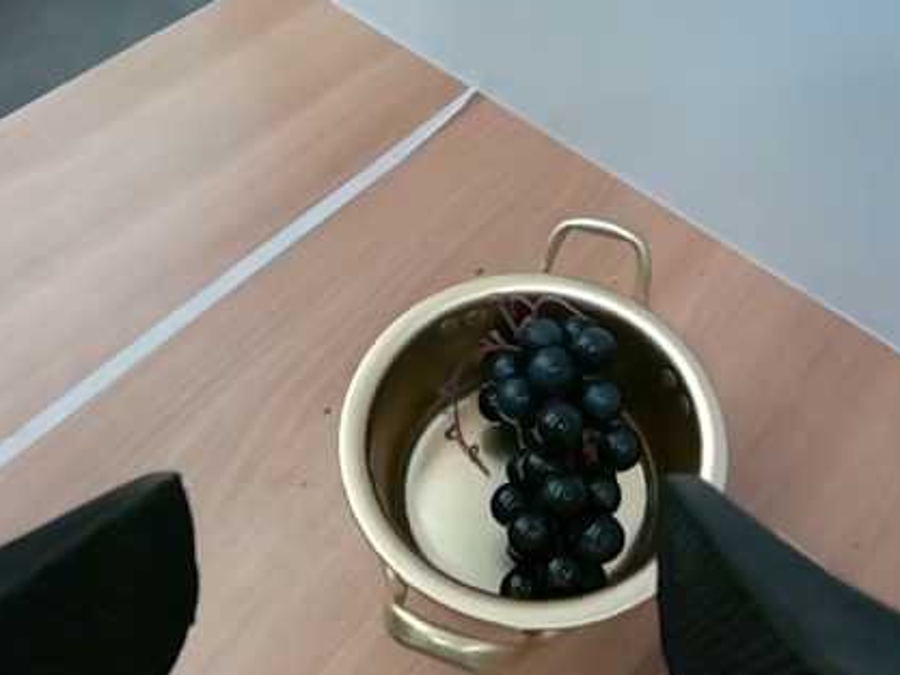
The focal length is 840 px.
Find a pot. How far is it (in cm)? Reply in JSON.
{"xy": [415, 490], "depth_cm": 41.1}
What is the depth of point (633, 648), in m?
0.374
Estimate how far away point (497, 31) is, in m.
0.535
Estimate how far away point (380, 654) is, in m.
0.369
